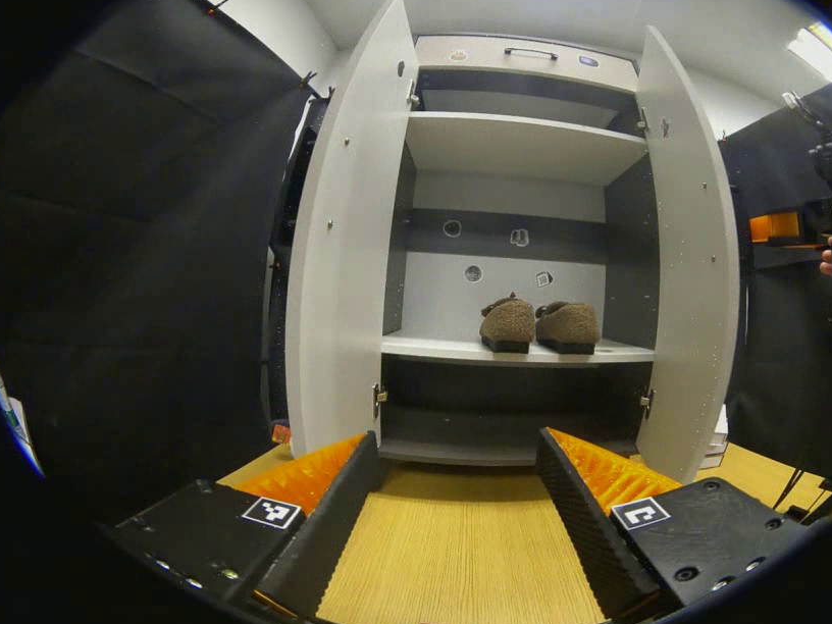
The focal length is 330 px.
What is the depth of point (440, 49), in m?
0.526
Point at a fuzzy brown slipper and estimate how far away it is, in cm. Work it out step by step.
Position in the image: (509, 314)
Endpoints: (483, 320), (533, 324)
Size in pixels = √((533 - 483)² + (324 - 320)²) = 50 px
Real size ≈ 7.5 cm
Distance = focal length · real size / size in pixels = 330 · 7.5 / 50 = 49.5 cm
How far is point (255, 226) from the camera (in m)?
0.910
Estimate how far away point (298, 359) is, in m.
0.227
